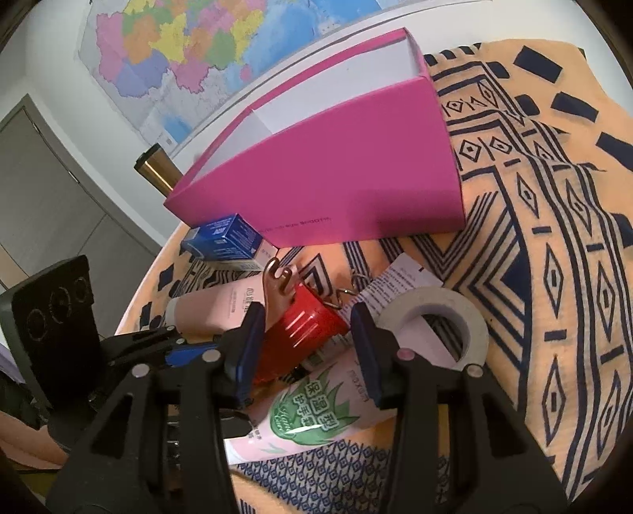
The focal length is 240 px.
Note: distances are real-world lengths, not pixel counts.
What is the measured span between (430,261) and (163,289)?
40.2 centimetres

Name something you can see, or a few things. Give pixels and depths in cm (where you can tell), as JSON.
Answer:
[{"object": "patterned orange cloth", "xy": [554, 222]}, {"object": "colourful wall map", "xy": [206, 51], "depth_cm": 33.5}]

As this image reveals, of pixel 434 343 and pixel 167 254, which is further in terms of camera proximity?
pixel 167 254

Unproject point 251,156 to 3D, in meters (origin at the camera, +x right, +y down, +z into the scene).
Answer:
(-0.036, -0.059, 0.147)

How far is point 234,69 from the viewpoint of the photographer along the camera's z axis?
36.4 cm

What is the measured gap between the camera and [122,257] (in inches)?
45.13

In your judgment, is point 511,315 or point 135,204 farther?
point 135,204

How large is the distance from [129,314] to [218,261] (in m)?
0.33

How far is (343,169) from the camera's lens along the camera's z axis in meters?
0.14

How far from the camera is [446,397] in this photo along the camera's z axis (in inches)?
2.39

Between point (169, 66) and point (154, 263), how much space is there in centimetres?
47.4

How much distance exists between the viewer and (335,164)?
13.3 centimetres

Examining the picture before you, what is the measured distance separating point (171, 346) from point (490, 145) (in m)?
0.31

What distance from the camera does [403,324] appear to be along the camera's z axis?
11.1 cm

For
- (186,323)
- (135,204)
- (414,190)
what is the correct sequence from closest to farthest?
(414,190), (186,323), (135,204)

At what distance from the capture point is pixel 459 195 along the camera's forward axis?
0.12m

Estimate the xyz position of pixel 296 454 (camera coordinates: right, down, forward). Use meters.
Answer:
(-0.006, 0.122, 0.106)

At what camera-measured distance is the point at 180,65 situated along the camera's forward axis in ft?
1.21
